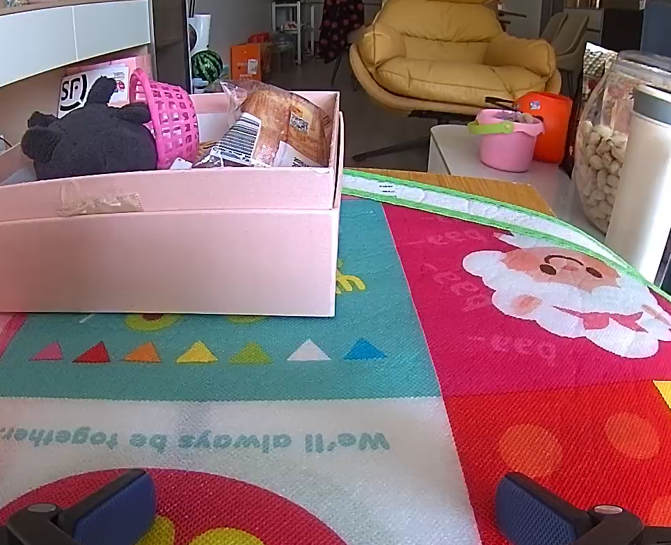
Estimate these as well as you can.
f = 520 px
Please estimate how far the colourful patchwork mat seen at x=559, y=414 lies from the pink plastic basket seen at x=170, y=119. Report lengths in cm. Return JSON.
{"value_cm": 23.9}
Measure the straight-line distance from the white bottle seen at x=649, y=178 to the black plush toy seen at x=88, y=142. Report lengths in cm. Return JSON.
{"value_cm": 46.1}
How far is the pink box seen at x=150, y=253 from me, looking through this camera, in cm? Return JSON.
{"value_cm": 21.3}
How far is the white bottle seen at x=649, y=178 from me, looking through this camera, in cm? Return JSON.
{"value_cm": 42.6}
